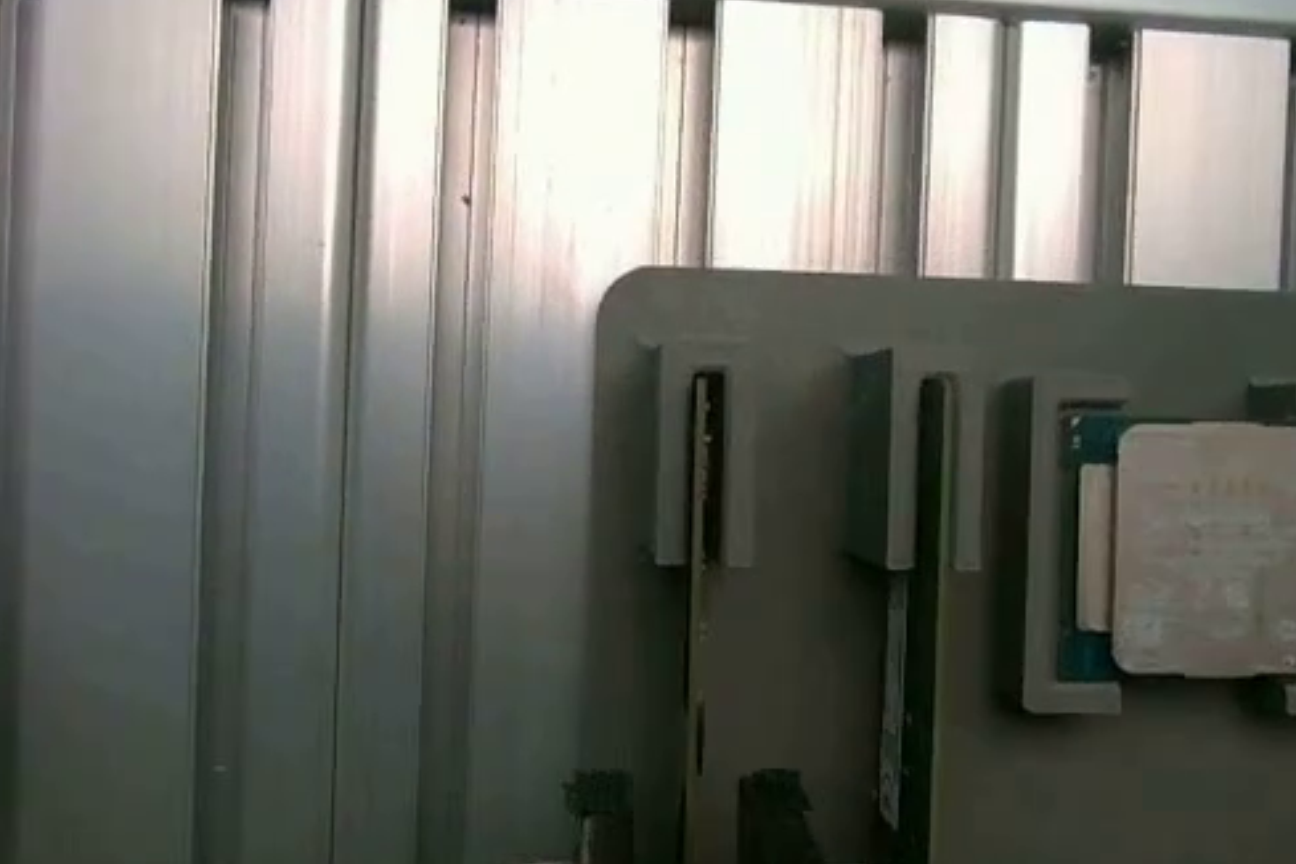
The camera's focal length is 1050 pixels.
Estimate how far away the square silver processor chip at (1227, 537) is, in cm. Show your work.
Real span ≈ 4.4 cm
Endpoints: (1222, 676), (1233, 421)
Span in the image = √((1233 - 1222)² + (676 - 421)²) = 255 px
Distance = focal length · real span / span in the image = 1050 · 4.4 / 255 = 18.1 cm
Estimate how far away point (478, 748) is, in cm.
18.7
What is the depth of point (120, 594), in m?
0.183
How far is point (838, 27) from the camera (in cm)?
19.4
